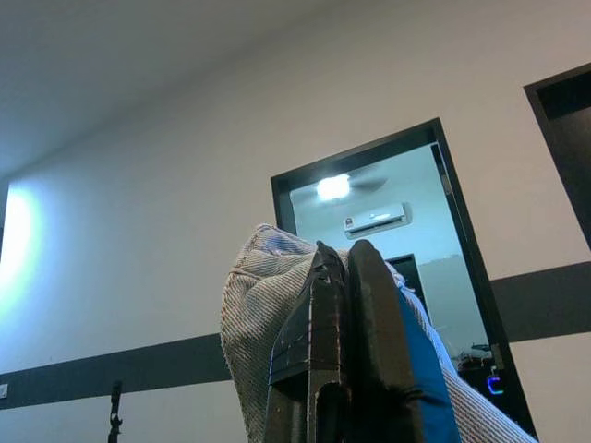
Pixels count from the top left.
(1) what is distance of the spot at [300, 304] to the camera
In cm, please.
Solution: around 7.7cm
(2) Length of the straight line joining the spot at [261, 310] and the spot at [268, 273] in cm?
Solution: around 1.6cm
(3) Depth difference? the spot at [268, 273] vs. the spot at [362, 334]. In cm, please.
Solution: around 4.6cm
